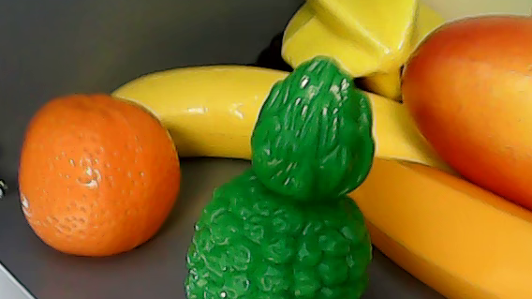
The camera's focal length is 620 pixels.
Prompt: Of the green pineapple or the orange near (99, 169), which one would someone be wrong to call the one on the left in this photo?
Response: The green pineapple.

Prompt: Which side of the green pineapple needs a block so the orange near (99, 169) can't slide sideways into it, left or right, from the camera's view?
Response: Left.

